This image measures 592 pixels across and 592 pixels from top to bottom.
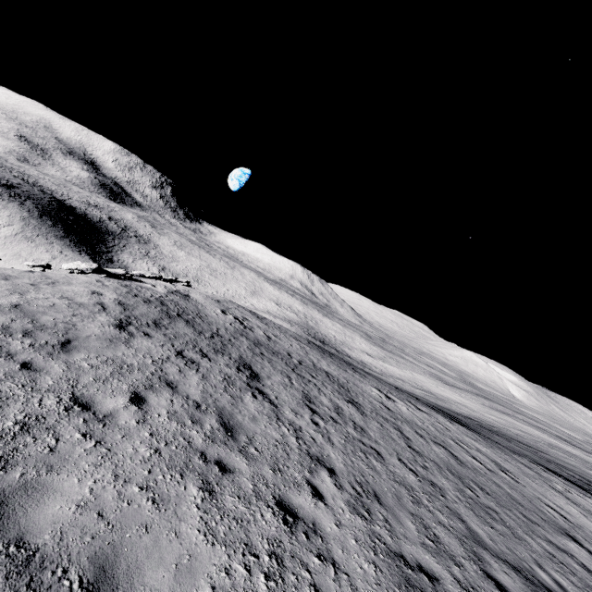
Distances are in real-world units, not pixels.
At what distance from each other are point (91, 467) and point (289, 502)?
3.31 metres

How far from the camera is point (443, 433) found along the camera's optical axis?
15766 millimetres

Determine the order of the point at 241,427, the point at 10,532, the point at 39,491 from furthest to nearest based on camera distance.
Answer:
the point at 241,427 > the point at 39,491 > the point at 10,532

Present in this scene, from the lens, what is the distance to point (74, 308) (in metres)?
8.98

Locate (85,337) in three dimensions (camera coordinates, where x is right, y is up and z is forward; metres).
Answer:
(-5.42, -1.06, 7.63)

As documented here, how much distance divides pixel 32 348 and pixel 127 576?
5.12 metres

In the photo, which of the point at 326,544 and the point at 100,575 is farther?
the point at 326,544

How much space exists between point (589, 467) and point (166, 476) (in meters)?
54.9

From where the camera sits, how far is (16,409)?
4531mm

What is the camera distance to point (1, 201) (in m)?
57.6

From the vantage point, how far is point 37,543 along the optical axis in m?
3.08

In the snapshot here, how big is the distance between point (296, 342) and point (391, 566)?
51.8ft

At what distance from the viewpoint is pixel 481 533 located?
758 cm

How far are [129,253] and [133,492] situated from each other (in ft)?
289

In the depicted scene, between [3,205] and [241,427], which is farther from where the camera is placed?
[3,205]

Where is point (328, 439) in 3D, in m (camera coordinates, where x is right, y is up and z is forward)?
(0.95, -4.16, 8.55)

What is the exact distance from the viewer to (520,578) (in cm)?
650

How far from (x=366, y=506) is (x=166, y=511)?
427cm

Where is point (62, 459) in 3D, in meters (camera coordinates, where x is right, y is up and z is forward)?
(-3.24, -2.26, 4.10)

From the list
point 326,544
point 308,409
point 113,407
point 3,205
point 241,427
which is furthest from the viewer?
point 3,205

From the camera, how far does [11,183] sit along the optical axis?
213ft

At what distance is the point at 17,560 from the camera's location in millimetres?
2877
